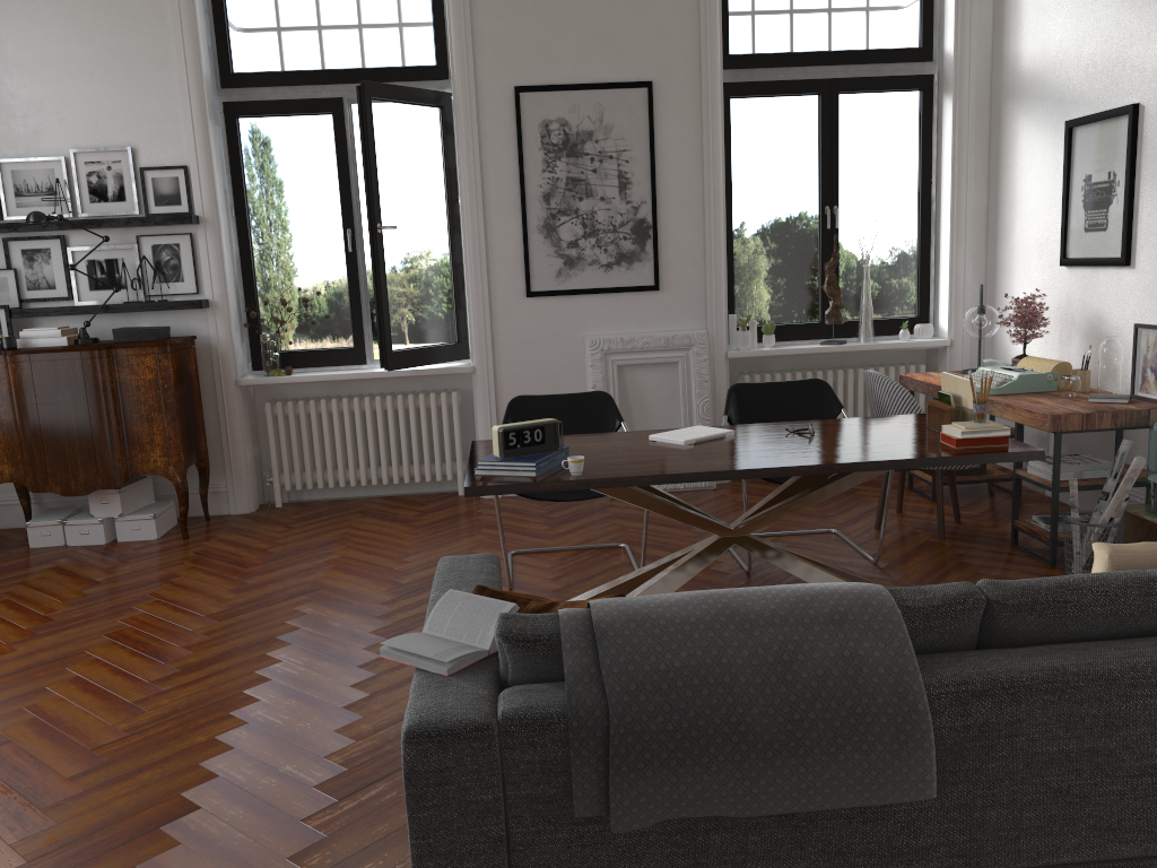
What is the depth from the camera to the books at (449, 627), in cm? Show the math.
Edge pixels: (380, 653), (517, 605)
True size parallel to the image plane ≈ 34.8 cm
Size in pixels = √((517 − 380)² + (653 − 605)²) = 145 px
Focal length ≈ 1000 px
Depth = focal length × true size ÷ size in pixels = 1000 × 34.8 ÷ 145 = 240.0 cm
